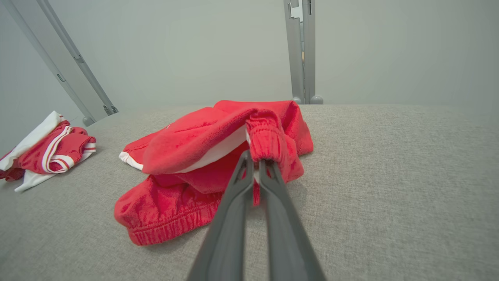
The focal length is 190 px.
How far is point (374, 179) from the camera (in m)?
0.175
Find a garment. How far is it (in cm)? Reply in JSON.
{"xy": [188, 154], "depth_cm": 12.6}
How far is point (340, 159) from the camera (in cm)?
20.4
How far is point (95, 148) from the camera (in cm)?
32.4
